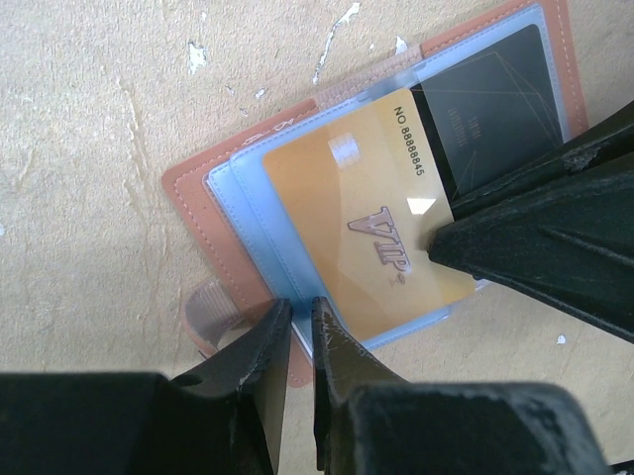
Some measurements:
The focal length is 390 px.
Query: Where along the depth axis is the gold credit card seen at (x=357, y=228), counting from the camera?
Result: 139 millimetres
Query: Tell me the distance from the viewpoint to the card holder seen at (x=203, y=193).
Result: 135 millimetres
Query: Camera-to-spot at pixel (x=615, y=273) range?
Result: 117 millimetres
